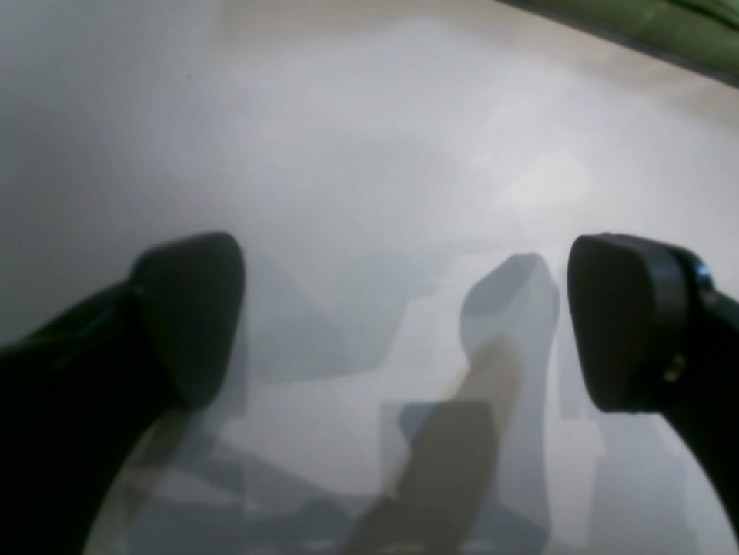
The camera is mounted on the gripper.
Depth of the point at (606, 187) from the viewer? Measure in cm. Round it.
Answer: 12 cm
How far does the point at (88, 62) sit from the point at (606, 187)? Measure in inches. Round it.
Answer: 6 in
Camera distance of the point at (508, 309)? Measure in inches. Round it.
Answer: 5 in
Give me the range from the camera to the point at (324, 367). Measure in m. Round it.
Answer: 0.12 m
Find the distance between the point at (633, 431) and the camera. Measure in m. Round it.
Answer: 0.12 m
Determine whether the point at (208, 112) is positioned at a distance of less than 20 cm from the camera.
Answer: yep
